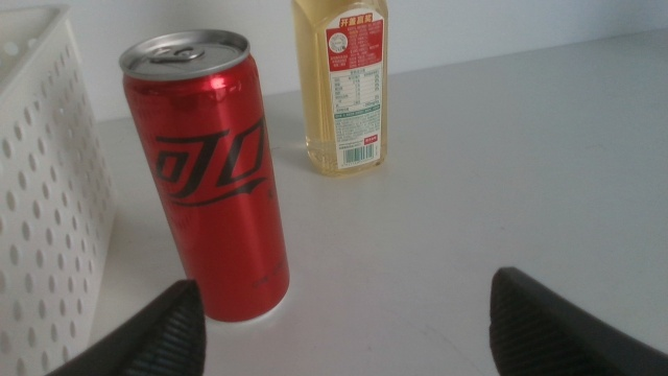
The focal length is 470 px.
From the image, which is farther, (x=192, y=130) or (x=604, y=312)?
(x=604, y=312)

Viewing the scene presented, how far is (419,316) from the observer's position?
0.857ft

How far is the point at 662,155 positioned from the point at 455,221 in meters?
0.197

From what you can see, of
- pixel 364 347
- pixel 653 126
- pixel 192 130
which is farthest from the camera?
pixel 653 126

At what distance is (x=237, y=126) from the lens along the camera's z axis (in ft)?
0.662

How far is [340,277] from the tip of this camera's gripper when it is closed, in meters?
0.173

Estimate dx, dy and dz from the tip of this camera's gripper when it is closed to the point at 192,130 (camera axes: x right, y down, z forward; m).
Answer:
(-0.062, -0.055, 0.075)

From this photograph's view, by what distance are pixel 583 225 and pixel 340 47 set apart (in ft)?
0.665

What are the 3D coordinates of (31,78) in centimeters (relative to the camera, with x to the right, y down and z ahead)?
(-14.3, -5.2, 22.5)

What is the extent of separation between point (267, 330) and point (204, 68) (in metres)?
0.146

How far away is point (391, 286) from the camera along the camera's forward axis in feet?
0.922

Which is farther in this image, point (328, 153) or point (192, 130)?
point (328, 153)

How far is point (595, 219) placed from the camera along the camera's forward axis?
1.058 feet

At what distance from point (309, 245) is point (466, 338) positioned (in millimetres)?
117

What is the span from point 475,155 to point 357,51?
0.144 metres

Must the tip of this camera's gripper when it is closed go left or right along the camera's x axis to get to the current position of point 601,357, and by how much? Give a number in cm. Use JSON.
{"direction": "right", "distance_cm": 3.9}

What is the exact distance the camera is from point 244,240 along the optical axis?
0.233 m

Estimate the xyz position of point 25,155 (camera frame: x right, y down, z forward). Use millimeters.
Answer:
(-137, -15, 211)

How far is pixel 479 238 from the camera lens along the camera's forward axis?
1.027 feet

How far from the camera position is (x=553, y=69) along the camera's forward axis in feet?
1.794

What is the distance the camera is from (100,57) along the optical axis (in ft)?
1.533

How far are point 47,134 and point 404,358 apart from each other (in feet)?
0.699

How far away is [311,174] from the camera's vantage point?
1.289ft

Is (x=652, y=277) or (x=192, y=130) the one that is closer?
(x=192, y=130)

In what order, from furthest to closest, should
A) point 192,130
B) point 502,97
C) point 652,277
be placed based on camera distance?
point 502,97 → point 652,277 → point 192,130

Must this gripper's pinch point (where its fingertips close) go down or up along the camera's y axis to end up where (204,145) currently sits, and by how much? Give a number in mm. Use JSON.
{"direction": "up", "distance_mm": 49}

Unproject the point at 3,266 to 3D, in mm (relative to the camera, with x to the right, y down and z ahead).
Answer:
(-125, 30, 179)
